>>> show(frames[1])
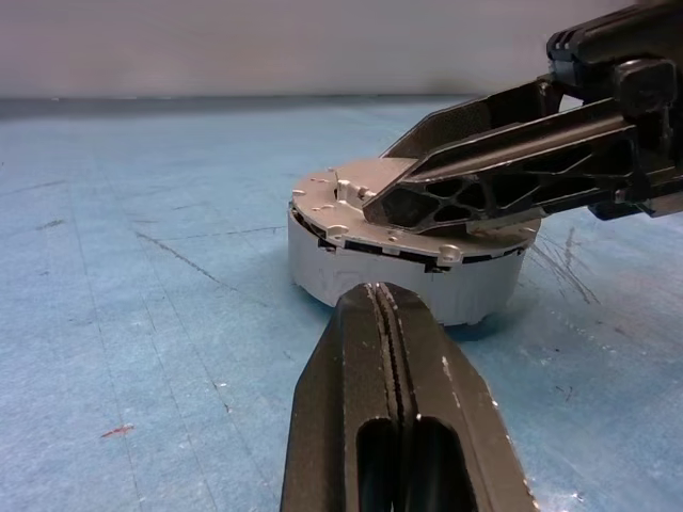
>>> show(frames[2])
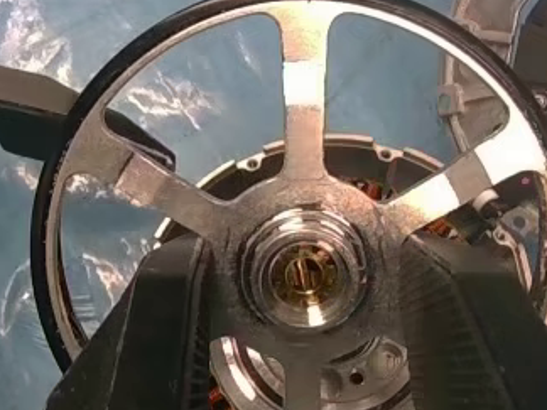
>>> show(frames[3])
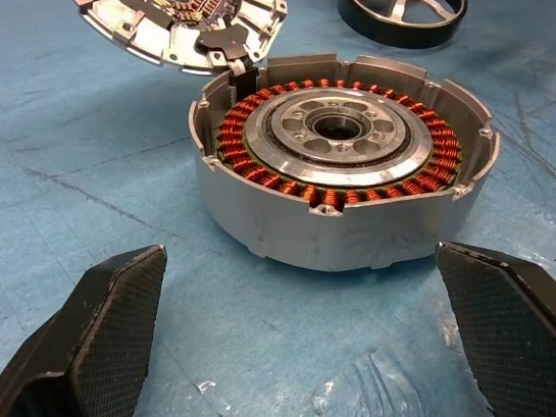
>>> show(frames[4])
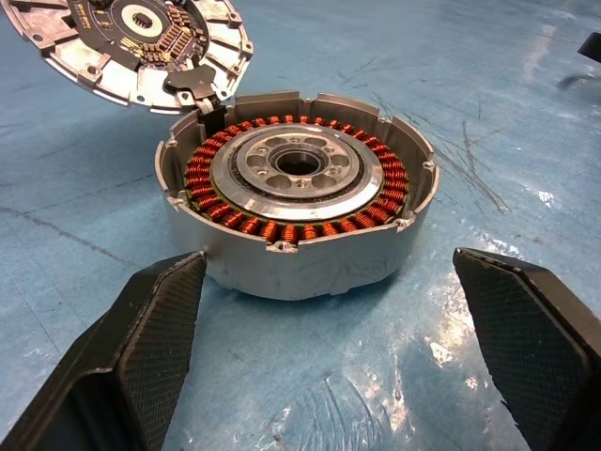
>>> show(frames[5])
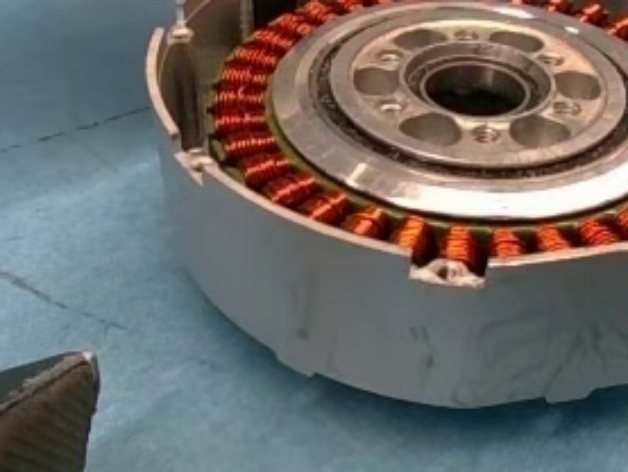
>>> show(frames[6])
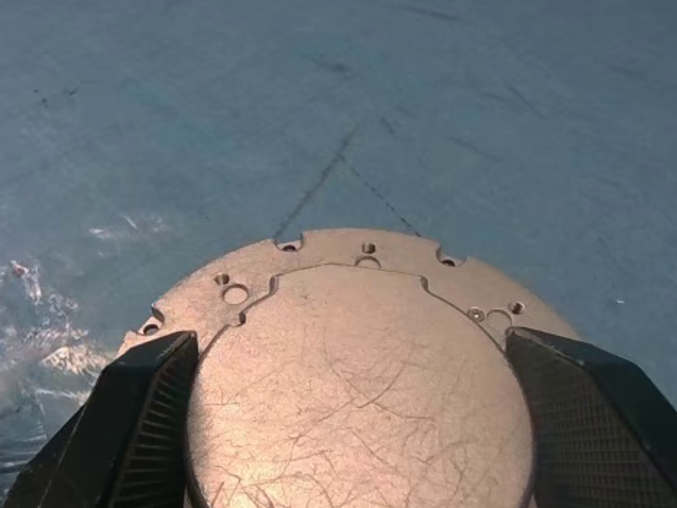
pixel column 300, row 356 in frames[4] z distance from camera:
0.107 metres
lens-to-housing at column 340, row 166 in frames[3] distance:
0.120 metres
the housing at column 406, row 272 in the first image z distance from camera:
0.133 metres
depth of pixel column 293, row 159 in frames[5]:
0.126 metres
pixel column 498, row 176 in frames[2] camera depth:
0.102 metres
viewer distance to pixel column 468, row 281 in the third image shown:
0.087 metres
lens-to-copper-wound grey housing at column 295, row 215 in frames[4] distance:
0.115 metres
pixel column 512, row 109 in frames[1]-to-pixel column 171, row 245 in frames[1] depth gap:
0.038 metres
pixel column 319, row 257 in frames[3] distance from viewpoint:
0.109 metres
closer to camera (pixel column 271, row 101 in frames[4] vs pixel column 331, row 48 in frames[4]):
pixel column 271, row 101 in frames[4]
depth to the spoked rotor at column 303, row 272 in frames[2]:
0.098 metres
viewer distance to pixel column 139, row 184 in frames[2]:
0.100 metres
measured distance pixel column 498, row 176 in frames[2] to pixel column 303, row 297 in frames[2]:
0.034 metres
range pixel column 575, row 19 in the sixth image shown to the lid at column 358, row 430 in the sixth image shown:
0.270 metres
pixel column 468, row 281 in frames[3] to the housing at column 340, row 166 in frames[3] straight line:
0.049 metres
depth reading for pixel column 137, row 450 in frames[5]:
0.116 metres
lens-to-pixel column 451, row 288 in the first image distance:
0.137 metres
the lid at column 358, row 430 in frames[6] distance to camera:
0.088 metres
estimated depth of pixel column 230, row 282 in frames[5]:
0.119 metres
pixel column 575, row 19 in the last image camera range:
0.291 metres
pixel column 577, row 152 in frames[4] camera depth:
0.209 metres
